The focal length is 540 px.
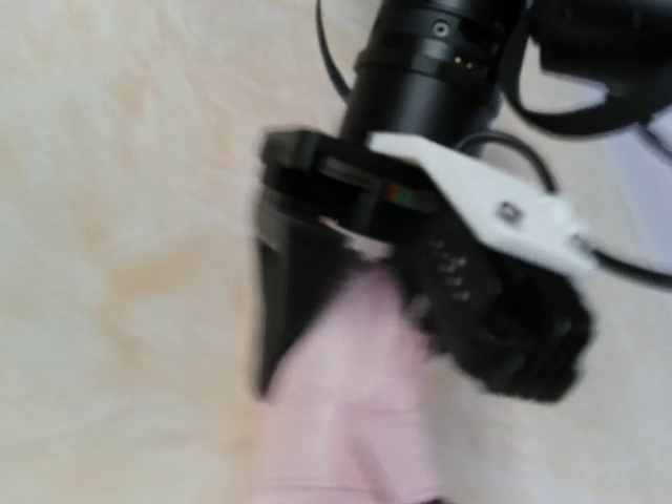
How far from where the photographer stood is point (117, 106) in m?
0.27

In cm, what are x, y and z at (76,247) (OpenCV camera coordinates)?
(-10.9, -0.2, 21.6)

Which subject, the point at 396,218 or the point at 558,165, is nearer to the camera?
the point at 396,218

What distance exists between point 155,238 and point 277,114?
0.12 m

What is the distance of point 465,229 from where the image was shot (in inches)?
4.91

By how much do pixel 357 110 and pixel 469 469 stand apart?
0.19 m

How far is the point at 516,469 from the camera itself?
10.72 inches

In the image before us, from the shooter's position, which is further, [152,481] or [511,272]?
[152,481]

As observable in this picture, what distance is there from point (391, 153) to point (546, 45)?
0.224 ft

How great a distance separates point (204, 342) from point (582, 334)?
0.522 ft

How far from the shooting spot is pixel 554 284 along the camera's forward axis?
0.11 m

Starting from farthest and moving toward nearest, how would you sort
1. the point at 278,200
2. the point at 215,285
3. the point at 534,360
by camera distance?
the point at 215,285, the point at 278,200, the point at 534,360

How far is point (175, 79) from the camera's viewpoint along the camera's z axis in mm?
298

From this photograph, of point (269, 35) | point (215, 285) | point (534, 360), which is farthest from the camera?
point (269, 35)

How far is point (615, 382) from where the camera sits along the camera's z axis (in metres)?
0.36

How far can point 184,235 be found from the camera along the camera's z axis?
9.71 inches

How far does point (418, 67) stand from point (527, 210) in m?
0.07

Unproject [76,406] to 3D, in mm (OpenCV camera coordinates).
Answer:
(-95, 57, 184)

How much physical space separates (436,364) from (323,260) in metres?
0.14

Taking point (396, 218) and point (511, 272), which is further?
point (396, 218)

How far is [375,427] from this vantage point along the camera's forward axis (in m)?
0.17

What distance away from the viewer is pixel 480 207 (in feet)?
0.41

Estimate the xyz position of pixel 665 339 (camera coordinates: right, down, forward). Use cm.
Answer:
(30.0, 7.8, 43.1)
